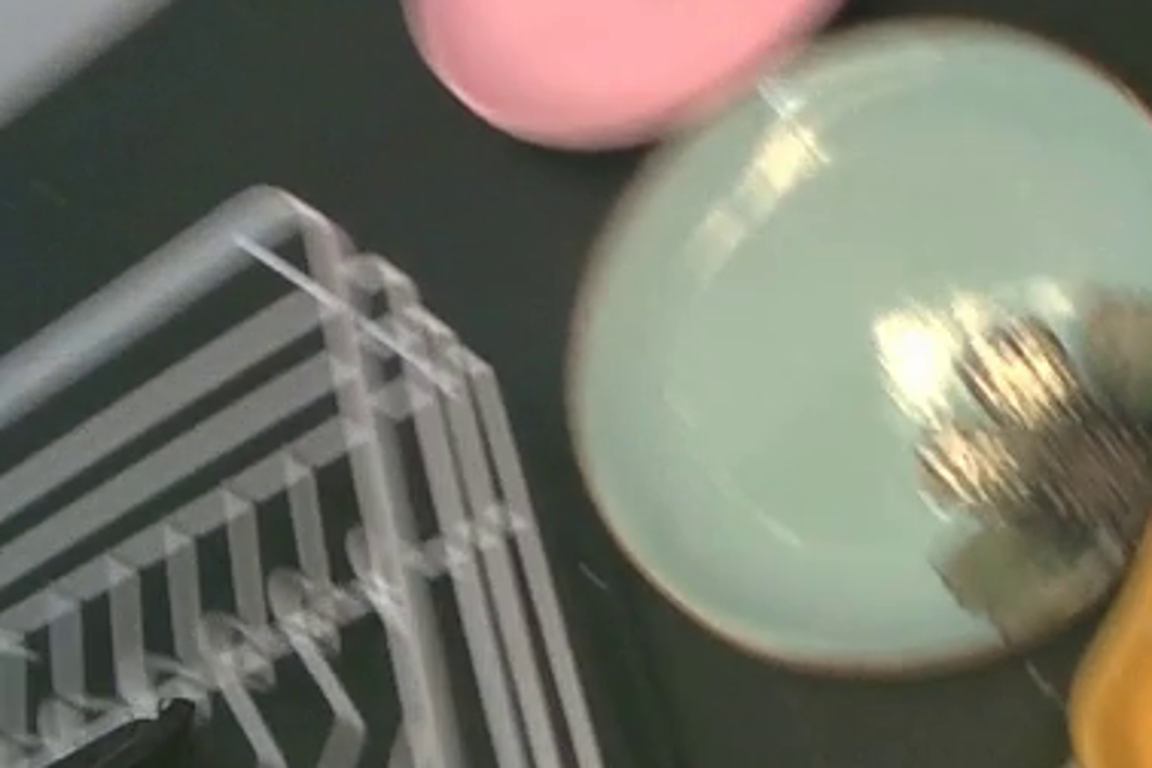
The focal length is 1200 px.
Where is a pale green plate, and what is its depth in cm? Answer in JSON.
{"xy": [900, 333], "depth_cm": 36.7}
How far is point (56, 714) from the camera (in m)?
0.47
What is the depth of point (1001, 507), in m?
0.33
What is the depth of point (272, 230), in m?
0.50
